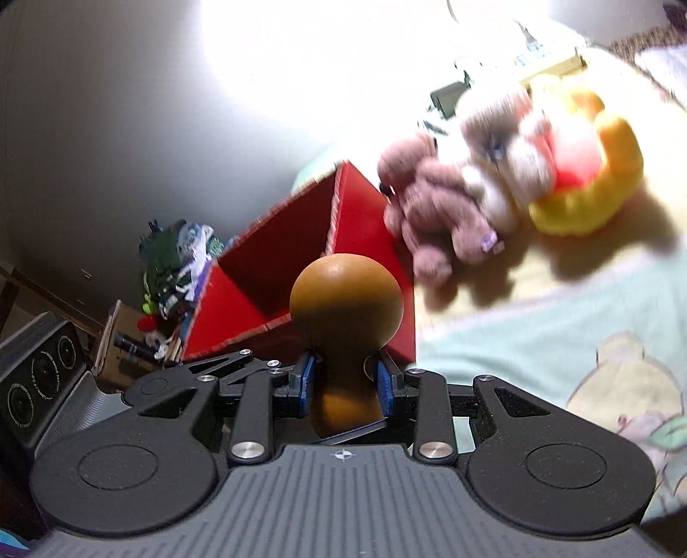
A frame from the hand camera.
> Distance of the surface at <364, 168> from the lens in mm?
593
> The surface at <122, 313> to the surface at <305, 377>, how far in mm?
1482
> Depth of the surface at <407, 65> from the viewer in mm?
600
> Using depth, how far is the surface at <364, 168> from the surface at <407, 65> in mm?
289
